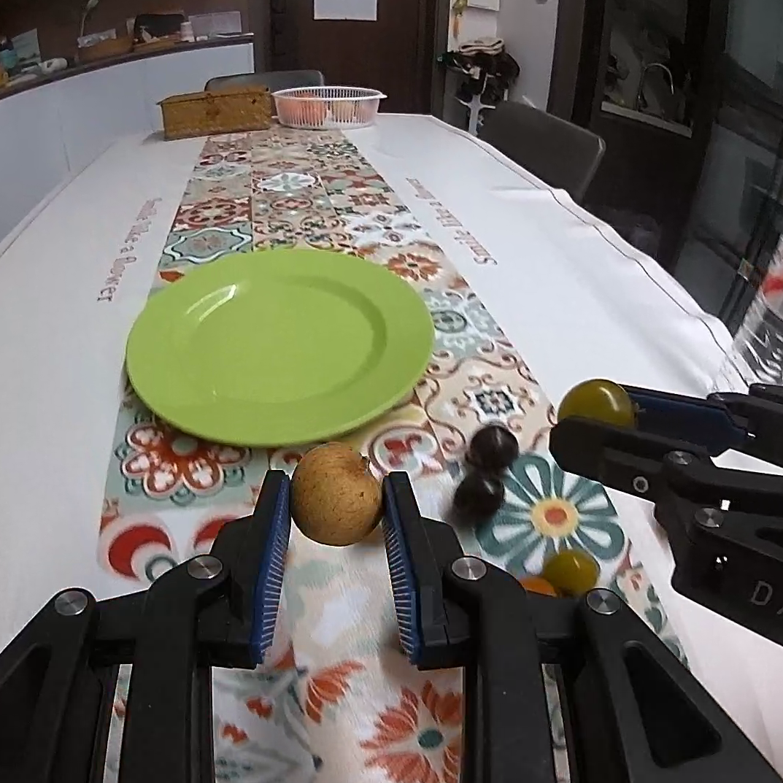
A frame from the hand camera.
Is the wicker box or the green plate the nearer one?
the green plate
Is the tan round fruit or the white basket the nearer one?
the tan round fruit
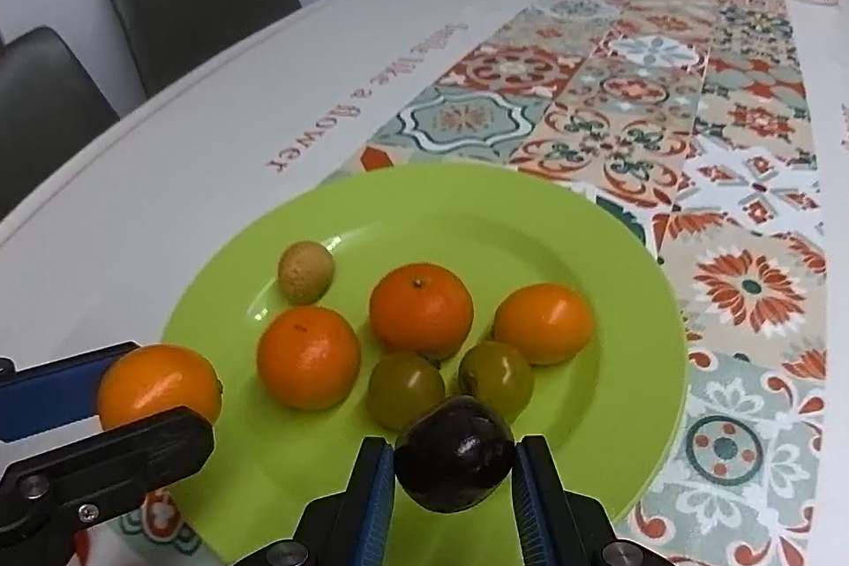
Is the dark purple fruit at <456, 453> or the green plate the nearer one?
the dark purple fruit
